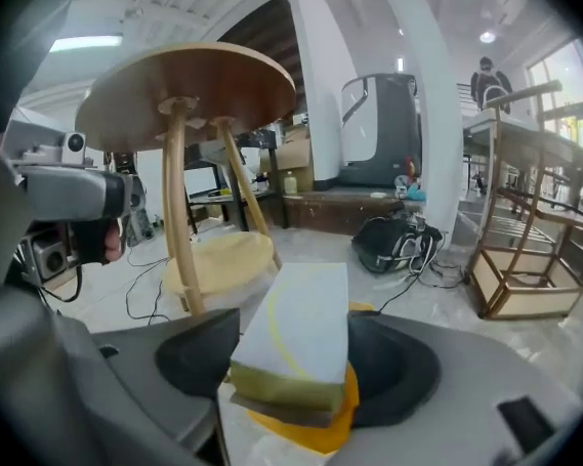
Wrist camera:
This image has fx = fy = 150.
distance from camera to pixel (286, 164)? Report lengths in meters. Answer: About 1.341 m from the camera.
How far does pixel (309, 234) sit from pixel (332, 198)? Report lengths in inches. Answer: Just about 13.4 in.
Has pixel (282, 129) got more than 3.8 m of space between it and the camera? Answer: No.
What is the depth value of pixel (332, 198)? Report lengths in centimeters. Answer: Pixel (332, 198) sits about 111.9 cm away.
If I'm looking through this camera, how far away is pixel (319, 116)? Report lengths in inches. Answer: That's 43.2 in.
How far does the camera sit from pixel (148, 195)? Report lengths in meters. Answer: Roughly 2.121 m from the viewpoint.
